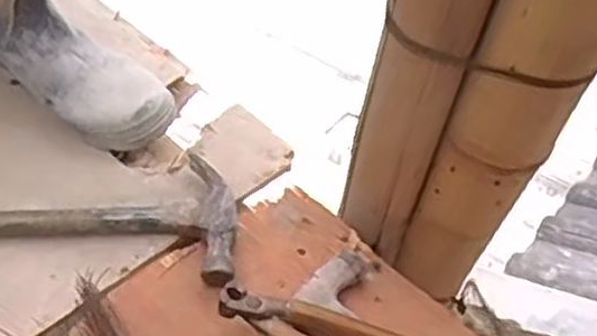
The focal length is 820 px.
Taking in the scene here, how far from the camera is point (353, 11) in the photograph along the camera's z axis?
8.596 feet

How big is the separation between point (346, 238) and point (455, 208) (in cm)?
9.5

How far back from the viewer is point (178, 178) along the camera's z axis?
0.736 m

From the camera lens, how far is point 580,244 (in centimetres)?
177.9

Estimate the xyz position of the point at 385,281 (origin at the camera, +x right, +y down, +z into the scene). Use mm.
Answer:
(73, 95, 688)

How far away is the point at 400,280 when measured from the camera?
0.688 m

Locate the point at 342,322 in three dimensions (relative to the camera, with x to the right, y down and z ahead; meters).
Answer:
(0.033, 0.116, 0.619)

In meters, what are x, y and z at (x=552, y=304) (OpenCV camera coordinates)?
(0.468, 0.251, 1.526)

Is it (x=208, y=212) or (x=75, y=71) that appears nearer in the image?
(x=208, y=212)

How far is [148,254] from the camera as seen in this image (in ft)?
2.266

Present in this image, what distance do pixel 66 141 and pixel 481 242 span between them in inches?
15.52

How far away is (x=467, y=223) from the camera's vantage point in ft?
2.299

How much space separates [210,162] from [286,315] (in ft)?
0.592

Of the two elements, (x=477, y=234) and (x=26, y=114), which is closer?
(x=477, y=234)

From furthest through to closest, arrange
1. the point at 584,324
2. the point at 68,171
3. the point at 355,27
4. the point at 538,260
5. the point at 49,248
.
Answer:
1. the point at 355,27
2. the point at 538,260
3. the point at 584,324
4. the point at 68,171
5. the point at 49,248

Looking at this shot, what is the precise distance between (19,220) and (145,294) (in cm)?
12.9

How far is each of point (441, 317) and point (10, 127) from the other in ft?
1.465

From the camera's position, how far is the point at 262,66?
2680 millimetres

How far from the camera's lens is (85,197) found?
744 mm

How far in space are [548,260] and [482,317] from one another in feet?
0.902

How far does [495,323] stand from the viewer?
1.539m

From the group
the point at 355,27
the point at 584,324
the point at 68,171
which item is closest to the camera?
the point at 68,171
